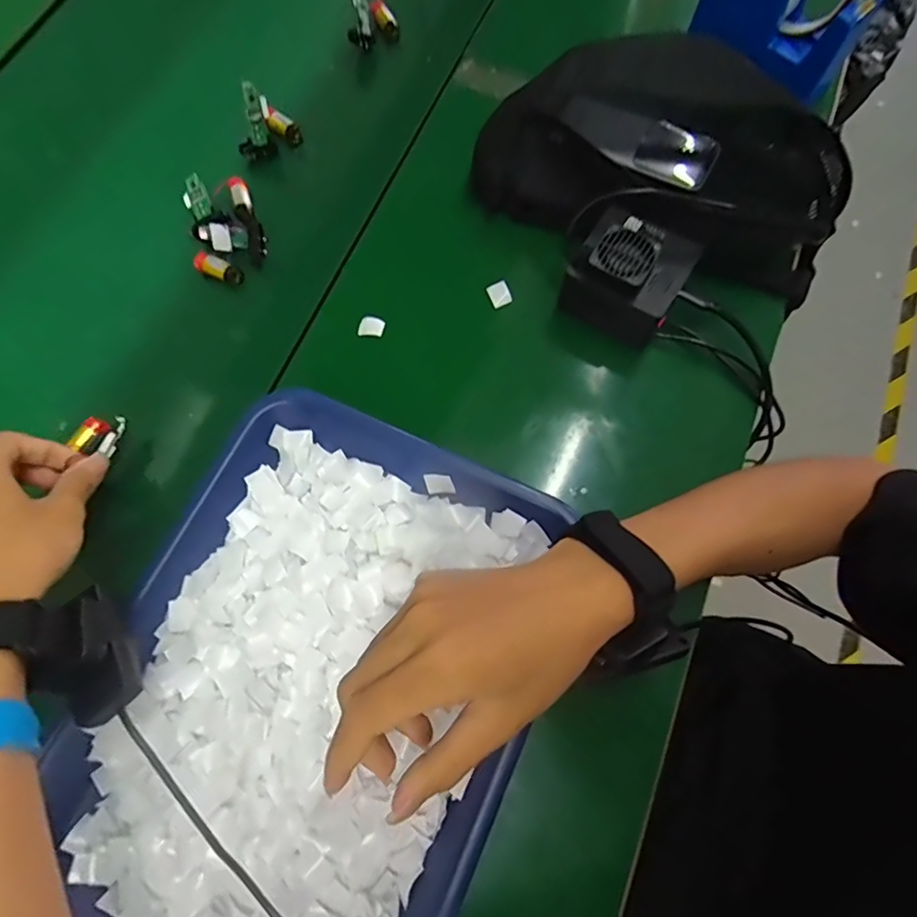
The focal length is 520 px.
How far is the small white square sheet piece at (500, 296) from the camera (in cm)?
42.1
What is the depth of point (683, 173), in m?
0.36
